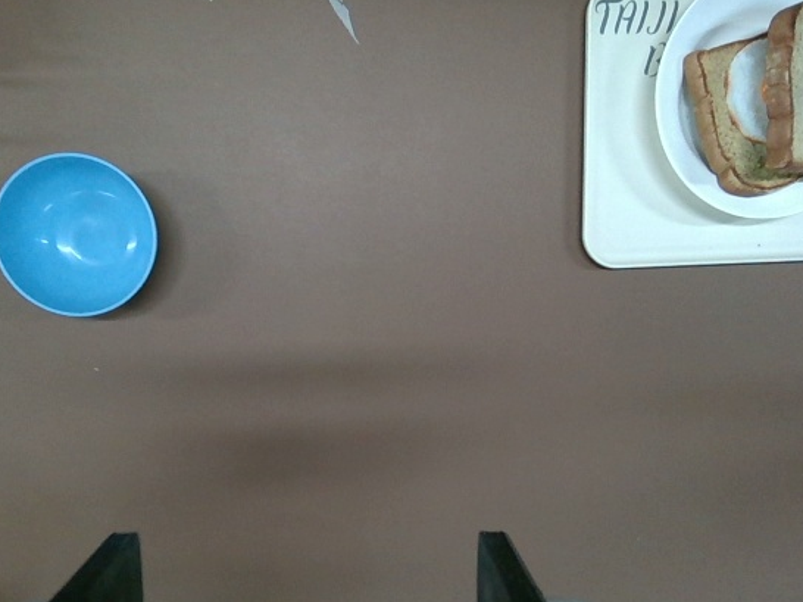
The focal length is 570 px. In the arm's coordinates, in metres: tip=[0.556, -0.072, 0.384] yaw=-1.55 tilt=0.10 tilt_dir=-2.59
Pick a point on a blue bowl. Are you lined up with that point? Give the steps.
Blue bowl: pixel (72, 225)
Going straight down, the gripper lands at: (315, 323)
Offset right in the picture ~ -0.215 m
Offset up in the picture ~ 0.096 m
Picture right, in the arm's axes = (cos(yaw), sin(yaw)) = (cos(-1.55), sin(-1.55)) = (0.021, -1.000)
Picture up, in the arm's axes = (-sin(yaw), cos(yaw)) = (1.000, 0.021)
Move = offset right * picture right + offset up * picture up = -0.215 * (0.021, -1.000) + 0.096 * (1.000, 0.021) = (0.091, 0.217) m
New position = tip + move = (0.556, -0.072) + (0.091, 0.217) = (0.647, 0.145) m
Length of the move = sqrt(0.091**2 + 0.217**2) = 0.235 m
Lined up (within 0.02 m)? 0.235 >= 0.02, so no
